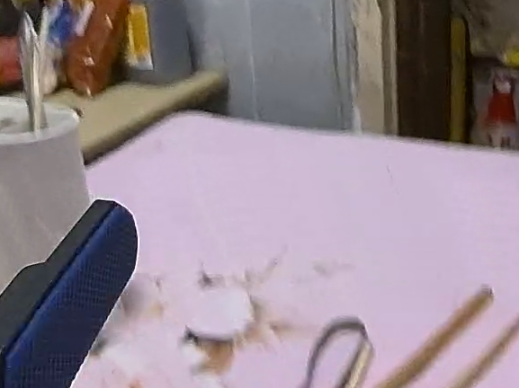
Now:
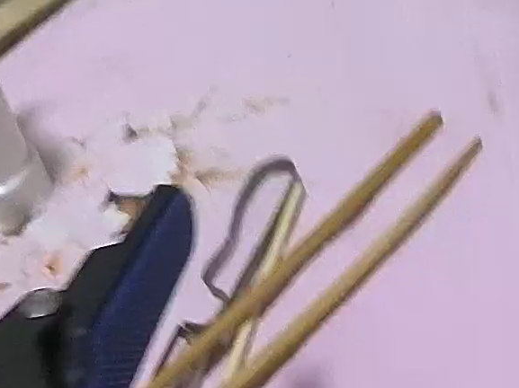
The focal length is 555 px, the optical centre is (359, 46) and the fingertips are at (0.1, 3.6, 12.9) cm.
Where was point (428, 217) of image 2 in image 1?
[482, 377]
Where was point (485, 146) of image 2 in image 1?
out of view
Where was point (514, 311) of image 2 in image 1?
out of view
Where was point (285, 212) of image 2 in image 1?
[356, 366]
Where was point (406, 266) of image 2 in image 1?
out of view
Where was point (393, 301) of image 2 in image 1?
out of view
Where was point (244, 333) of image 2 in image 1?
out of view
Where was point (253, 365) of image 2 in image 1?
out of view
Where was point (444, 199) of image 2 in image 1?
[496, 364]
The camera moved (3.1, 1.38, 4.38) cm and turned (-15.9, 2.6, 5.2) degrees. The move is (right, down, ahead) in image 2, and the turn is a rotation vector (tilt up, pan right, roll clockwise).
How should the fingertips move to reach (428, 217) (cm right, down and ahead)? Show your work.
In image 1: (482, 377)
Lens distortion: too large to triangulate
Depth ≈ 22.9 cm
Right of the camera ≈ 3.0 cm
Down from the camera ≈ 7.3 cm
From the fingertips = (right, down, depth) - fingertips = (3.0, 7.3, 22.9) - (0.1, 3.6, 12.9) = (2.9, 3.7, 10.0) cm
Would closing now pinch that exact spot? no
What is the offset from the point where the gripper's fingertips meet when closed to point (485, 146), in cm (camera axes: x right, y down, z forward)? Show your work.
In image 1: out of view, so can't triangulate
Depth ≈ 26.6 cm
Right of the camera ≈ 6.2 cm
Down from the camera ≈ 5.0 cm
From the fingertips = (right, down, depth) - fingertips = (6.2, 5.0, 26.6) - (0.1, 3.6, 12.9) = (6.1, 1.4, 13.7) cm
Would closing now pinch that exact spot? no
